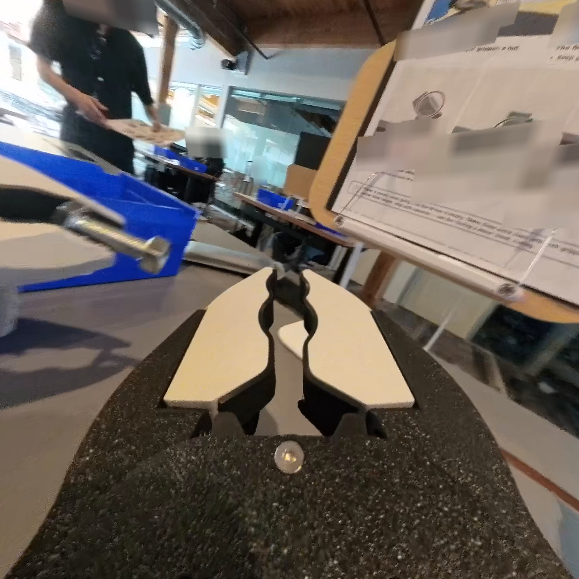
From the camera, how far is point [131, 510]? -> Close to 4.1 centimetres.
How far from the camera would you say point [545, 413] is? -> Roughly 203.0 centimetres.
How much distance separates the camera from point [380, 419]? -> Depth: 5.9 centimetres.
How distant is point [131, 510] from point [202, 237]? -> About 60.4 centimetres, straight-line.
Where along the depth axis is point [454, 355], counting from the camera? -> Maybe 260.1 centimetres.
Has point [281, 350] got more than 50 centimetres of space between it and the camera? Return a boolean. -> False
